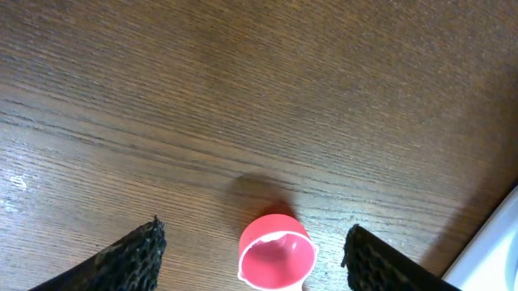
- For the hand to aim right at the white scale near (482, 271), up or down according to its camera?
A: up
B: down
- B: down
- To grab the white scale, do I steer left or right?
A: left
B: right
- B: right
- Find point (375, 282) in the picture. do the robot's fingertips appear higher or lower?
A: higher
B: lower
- A: higher
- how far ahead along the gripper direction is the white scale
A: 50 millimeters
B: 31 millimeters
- A: 50 millimeters
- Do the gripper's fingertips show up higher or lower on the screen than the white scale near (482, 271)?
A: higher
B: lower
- A: higher
